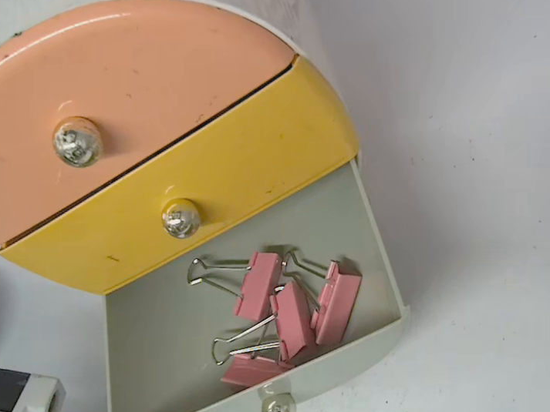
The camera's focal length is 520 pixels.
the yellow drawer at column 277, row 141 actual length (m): 0.22
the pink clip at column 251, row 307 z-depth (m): 0.38
